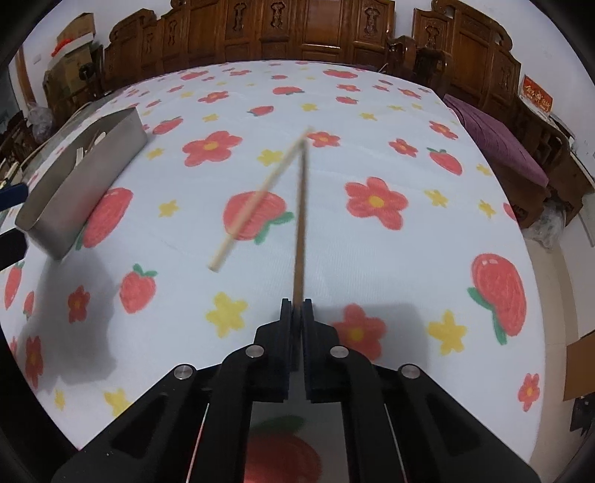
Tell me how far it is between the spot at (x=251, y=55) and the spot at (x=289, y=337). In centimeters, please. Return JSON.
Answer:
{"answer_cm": 137}
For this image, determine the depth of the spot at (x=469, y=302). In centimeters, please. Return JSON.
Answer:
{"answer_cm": 13}
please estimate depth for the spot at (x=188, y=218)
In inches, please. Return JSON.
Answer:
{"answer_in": 7}
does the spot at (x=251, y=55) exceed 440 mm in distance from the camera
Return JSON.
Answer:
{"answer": true}
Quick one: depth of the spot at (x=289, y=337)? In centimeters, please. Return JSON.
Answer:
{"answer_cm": 9}
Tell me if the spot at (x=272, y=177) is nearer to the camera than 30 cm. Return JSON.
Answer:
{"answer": true}
